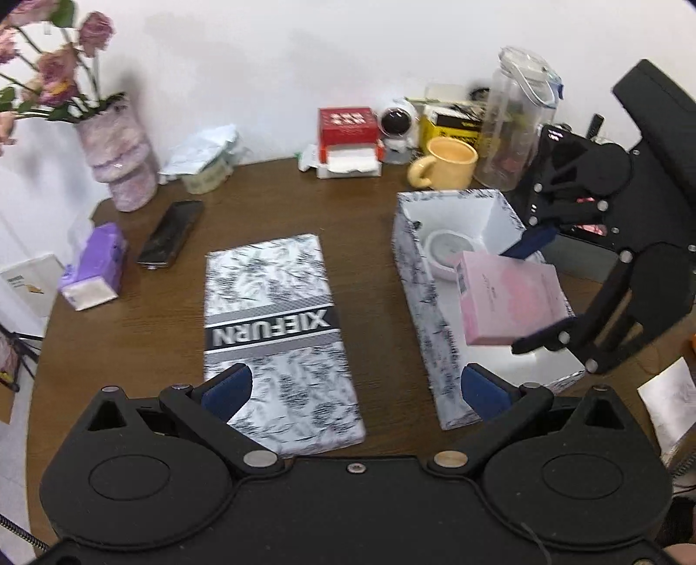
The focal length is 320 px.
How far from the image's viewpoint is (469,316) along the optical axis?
20.8 centimetres

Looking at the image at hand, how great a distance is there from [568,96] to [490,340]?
0.758m

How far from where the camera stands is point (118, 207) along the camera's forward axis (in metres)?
0.539

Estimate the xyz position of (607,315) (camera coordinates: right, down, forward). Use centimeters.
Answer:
(14.3, 1.6, 14.1)

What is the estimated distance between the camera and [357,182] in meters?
0.582

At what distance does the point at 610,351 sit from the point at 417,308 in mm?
252

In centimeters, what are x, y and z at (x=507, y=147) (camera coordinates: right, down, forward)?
(28.5, -26.0, 51.6)

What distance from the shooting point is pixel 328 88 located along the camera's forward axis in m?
0.544

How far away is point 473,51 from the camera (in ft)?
1.617

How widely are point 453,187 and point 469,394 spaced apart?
1.646ft

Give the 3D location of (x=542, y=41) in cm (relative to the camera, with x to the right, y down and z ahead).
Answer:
(40.6, -53.2, 45.5)

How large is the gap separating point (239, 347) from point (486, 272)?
0.268m

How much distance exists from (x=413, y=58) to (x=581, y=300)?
53.3 cm

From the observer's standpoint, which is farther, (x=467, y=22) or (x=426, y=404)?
(x=467, y=22)

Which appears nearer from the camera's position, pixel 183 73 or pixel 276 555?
pixel 276 555

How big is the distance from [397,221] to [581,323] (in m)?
0.299

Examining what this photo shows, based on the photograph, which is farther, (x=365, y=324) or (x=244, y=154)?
(x=244, y=154)

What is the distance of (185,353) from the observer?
37.4 centimetres

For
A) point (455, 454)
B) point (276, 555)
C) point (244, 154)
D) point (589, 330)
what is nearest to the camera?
point (276, 555)

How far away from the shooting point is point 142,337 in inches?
15.10

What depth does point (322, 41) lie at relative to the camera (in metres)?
0.461

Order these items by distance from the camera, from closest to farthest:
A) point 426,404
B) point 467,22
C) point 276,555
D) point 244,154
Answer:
point 276,555, point 426,404, point 467,22, point 244,154

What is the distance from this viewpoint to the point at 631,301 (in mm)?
127
